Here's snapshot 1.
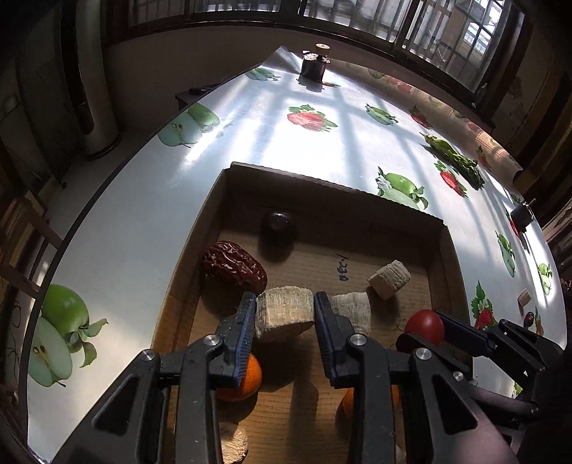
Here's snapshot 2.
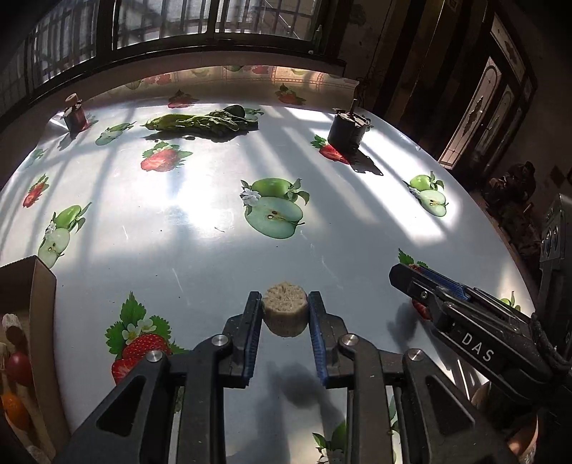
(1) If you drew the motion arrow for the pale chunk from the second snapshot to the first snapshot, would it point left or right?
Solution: right
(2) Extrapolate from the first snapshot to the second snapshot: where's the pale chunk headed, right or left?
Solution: left
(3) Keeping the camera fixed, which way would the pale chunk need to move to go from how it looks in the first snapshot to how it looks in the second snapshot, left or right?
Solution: left
